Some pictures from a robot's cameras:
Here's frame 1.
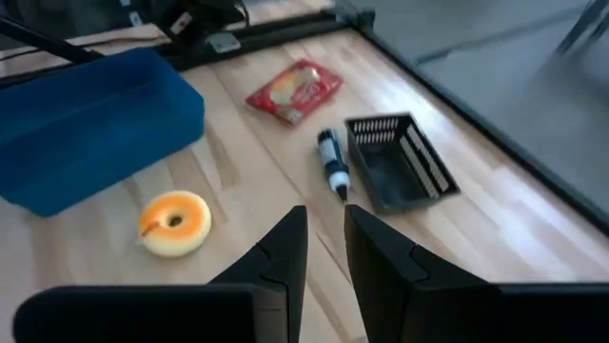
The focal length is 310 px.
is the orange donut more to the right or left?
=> left
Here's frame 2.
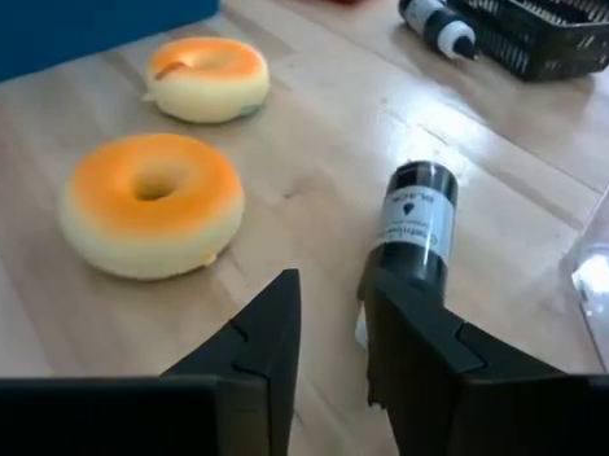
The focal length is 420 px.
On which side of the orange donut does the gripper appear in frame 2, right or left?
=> right
